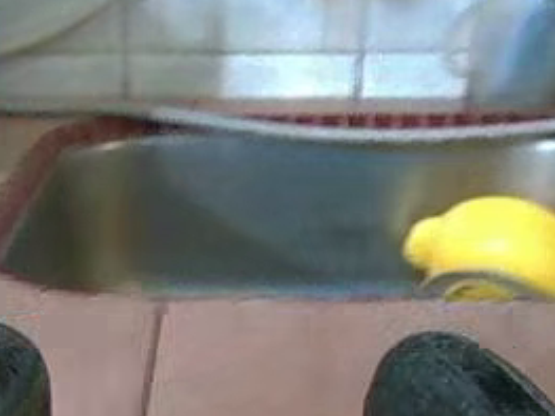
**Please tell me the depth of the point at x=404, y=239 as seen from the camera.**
Somewhere near 666 mm.

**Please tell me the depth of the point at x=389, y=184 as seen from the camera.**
Somewhere near 651 mm.

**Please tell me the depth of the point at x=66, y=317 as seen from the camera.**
Somewhere near 308 mm.

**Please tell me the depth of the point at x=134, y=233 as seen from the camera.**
Somewhere near 631 mm.

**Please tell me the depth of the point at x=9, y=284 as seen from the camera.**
Somewhere near 335 mm.

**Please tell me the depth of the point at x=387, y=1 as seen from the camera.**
Somewhere near 703 mm.

